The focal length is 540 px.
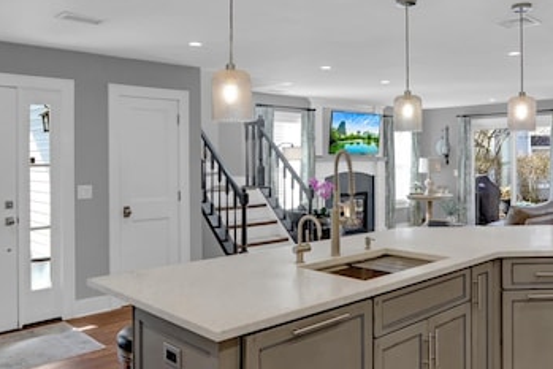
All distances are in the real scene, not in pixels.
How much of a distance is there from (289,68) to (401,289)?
13.3 ft

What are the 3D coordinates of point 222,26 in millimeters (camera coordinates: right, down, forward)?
(-388, -1191, 4089)

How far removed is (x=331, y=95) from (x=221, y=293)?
6617mm

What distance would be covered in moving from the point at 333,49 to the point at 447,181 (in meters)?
5.97

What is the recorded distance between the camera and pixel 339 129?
29.5 ft

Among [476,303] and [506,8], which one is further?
[506,8]

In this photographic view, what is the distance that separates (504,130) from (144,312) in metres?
8.82

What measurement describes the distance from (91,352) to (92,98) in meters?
2.25

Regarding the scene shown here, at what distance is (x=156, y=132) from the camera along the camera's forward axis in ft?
18.5

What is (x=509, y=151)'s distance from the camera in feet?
31.1

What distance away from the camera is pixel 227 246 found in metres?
6.24

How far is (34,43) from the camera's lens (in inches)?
192

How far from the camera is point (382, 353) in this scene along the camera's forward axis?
7.29 ft

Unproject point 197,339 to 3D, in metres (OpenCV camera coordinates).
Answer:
(-0.25, 0.51, 1.89)

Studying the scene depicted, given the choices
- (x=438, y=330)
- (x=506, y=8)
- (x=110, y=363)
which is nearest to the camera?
(x=438, y=330)

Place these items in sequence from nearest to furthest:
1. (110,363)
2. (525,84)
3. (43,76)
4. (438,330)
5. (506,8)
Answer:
(438,330) → (506,8) → (110,363) → (43,76) → (525,84)

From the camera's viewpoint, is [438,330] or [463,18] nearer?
[438,330]

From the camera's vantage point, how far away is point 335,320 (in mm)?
2032

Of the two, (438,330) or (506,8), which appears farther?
(506,8)

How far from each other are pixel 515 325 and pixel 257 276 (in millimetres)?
1466

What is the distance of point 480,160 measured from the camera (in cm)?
977

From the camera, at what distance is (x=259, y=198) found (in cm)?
717

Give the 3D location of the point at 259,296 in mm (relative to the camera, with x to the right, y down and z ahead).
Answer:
(-54, 417, 2083)
